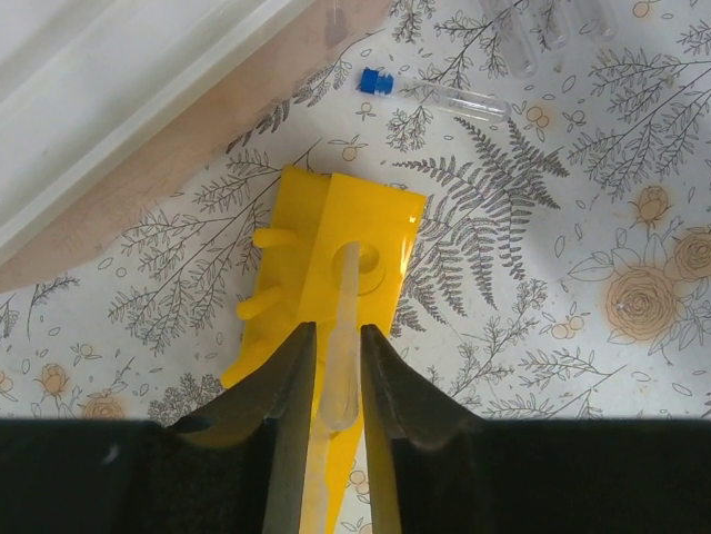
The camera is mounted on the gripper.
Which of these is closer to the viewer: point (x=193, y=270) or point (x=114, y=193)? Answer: Point (x=114, y=193).
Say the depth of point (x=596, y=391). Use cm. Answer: 28.2 centimeters.
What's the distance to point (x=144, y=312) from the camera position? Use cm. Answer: 29.1 centimeters.
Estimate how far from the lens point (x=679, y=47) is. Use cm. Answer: 26.5 centimeters.
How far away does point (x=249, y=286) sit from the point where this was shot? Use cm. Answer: 28.7 centimeters.
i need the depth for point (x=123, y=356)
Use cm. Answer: 29.4 centimeters.
